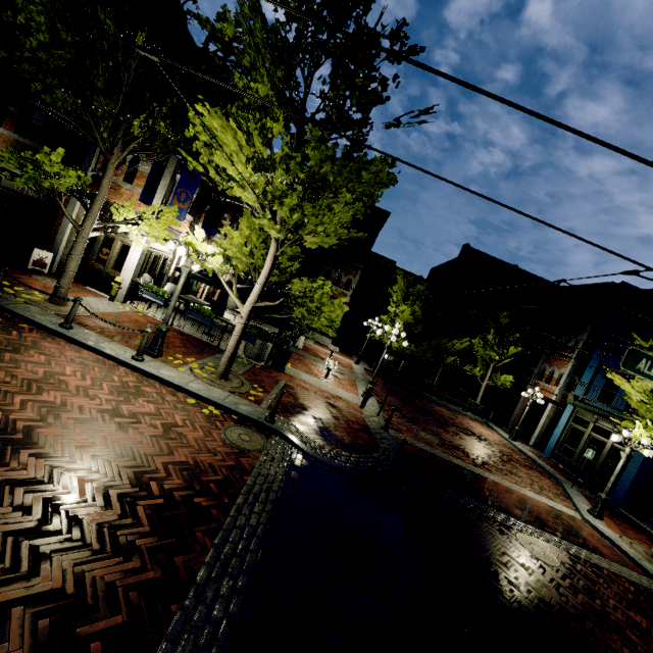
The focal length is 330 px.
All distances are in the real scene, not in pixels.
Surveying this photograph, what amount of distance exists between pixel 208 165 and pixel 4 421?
679 centimetres

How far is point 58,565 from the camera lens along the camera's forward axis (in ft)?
10.5

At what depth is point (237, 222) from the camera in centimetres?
2030

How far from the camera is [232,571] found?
12.8ft

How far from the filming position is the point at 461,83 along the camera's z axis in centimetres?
214

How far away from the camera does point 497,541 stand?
7.45 m

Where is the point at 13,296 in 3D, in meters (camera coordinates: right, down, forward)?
(-8.46, -0.81, 8.83)

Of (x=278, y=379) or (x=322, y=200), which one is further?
(x=278, y=379)

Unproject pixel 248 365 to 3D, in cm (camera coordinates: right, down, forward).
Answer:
(-284, 143, 1189)

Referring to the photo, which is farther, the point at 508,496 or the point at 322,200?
the point at 508,496

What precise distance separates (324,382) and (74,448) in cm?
1035

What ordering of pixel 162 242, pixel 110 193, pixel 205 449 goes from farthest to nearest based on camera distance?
pixel 110 193, pixel 162 242, pixel 205 449

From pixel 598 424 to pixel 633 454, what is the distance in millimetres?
2708

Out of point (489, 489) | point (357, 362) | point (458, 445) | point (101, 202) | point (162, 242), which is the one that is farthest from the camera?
point (357, 362)

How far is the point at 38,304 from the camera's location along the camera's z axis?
29.5 feet

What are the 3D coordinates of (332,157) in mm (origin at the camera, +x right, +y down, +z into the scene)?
(122, -3661, 7078)

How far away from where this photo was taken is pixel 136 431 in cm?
573

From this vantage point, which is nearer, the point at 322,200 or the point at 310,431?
the point at 322,200

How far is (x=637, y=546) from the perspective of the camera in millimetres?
10836

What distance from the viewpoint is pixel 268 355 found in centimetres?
1257

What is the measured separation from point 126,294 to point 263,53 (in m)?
9.68

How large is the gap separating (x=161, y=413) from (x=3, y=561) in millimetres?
3618

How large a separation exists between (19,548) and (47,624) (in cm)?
87
